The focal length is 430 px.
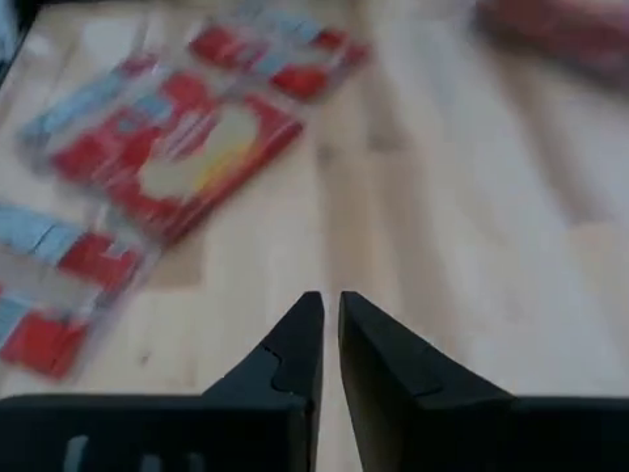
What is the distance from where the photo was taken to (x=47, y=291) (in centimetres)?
28.9

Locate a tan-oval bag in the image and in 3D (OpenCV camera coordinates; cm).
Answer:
(182, 131), at (-11.3, -8.9, 36.1)

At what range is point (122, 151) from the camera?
34.8 centimetres

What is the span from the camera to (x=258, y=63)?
411mm

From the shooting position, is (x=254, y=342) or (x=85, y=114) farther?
(x=85, y=114)

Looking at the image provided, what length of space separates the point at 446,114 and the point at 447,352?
213 mm

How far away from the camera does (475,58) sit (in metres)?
0.42

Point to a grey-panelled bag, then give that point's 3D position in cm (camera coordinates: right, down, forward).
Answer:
(5, 283), at (-22.1, 3.4, 29.2)

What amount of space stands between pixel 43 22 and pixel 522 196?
53.8cm

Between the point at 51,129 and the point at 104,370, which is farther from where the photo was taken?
the point at 51,129

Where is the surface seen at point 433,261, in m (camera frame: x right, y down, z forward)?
(0.081, 0.018, 0.299)

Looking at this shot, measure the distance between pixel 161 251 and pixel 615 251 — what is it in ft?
1.04

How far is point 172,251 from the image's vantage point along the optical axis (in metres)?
0.31

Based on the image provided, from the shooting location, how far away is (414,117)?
37.8 centimetres

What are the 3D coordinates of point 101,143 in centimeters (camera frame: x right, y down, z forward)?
(-18.1, -7.8, 35.2)

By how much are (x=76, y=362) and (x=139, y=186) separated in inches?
5.37

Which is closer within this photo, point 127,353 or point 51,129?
point 127,353

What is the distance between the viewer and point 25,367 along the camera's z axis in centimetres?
26.0

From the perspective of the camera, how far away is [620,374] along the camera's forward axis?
0.842ft
